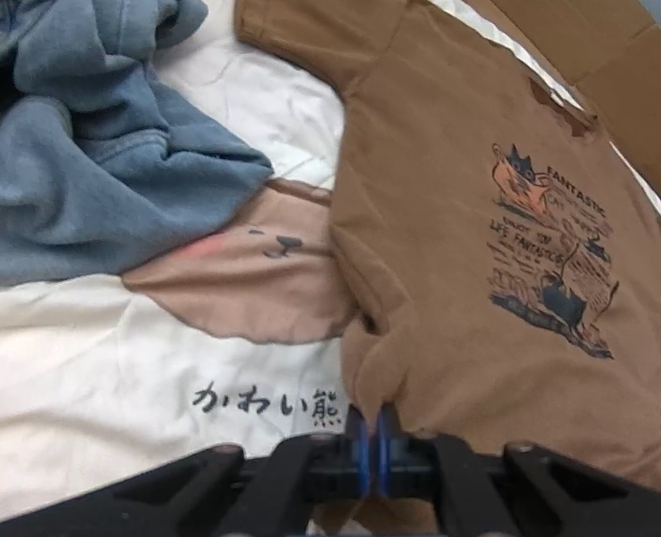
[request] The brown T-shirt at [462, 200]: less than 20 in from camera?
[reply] Yes
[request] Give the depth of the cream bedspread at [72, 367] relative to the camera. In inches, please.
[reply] 8.2
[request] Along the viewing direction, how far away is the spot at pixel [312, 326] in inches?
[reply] 11.2
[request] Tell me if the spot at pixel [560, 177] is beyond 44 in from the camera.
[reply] No
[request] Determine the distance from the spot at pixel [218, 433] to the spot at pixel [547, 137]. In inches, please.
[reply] 19.7
